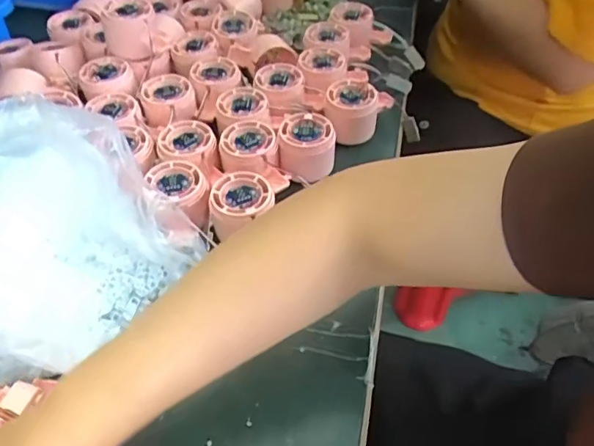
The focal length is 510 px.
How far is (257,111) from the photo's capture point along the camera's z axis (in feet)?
1.74

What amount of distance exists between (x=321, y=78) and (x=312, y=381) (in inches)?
13.68

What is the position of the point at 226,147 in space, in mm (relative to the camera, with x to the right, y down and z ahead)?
(-69, -74, 497)

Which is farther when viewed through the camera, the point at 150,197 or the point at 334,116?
the point at 334,116

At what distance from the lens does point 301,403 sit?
384 millimetres

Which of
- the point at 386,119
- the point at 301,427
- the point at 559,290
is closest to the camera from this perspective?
the point at 559,290

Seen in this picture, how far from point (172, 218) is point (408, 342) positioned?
11.80 inches

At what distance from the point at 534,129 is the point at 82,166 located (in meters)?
0.70

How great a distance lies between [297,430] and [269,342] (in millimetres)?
82

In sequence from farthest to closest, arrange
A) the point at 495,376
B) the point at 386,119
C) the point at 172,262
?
the point at 386,119 > the point at 495,376 > the point at 172,262

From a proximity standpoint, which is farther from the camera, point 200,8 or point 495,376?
point 200,8

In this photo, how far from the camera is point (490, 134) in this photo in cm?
89.0

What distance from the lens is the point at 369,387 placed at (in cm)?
38.9

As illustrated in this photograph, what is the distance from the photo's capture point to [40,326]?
1.271ft

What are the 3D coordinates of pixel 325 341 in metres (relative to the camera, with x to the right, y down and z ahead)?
(0.024, 0.097, 0.415)

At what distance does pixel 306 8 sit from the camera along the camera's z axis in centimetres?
75.8

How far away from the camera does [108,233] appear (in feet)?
1.47

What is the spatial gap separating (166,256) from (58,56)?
0.31 metres

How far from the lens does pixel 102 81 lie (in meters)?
0.56

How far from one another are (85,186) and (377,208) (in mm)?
268

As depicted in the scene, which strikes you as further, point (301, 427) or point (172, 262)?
point (172, 262)

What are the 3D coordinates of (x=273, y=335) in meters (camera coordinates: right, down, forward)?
(-0.016, 0.074, 0.335)

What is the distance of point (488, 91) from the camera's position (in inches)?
33.45
